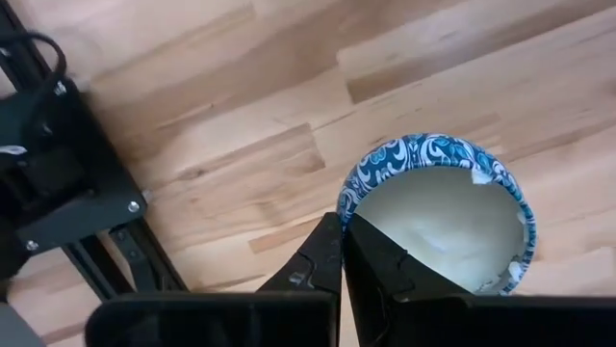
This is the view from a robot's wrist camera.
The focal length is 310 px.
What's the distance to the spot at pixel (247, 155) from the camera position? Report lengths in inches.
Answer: Somewhere near 11.0 in.
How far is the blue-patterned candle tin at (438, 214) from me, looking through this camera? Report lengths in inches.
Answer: The depth is 4.6 in.
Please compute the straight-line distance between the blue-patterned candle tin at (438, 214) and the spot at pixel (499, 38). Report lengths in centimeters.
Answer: Best guess: 20.5 cm.
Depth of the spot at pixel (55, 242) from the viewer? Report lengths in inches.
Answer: I'd say 11.0 in.
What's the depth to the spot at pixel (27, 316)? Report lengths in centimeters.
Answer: About 34.1 cm from the camera.
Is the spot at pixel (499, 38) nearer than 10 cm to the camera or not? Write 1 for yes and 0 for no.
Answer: 0
